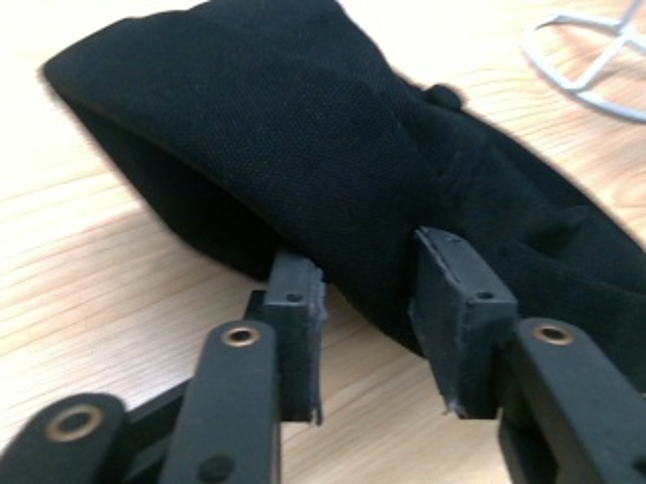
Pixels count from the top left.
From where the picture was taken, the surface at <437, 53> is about 314 millimeters away.
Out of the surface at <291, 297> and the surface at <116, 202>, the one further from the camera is the surface at <116, 202>.
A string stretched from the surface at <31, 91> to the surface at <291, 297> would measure 225 millimeters.
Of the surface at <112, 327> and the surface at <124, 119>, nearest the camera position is the surface at <124, 119>.
